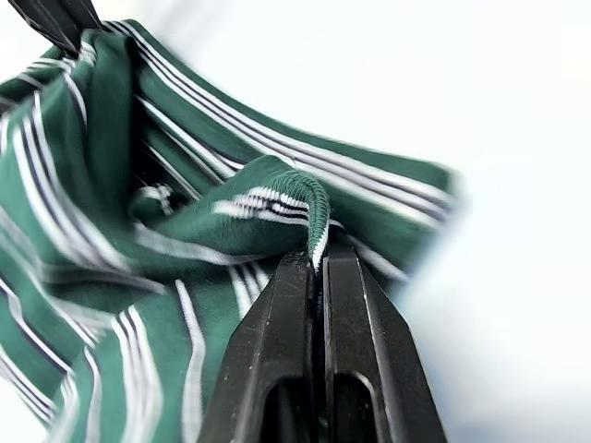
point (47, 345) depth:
12 cm
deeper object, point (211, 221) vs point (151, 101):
Point (151, 101)
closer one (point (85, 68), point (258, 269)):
Point (258, 269)
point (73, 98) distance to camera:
14 cm
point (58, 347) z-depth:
12 cm
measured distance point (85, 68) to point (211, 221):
13 cm
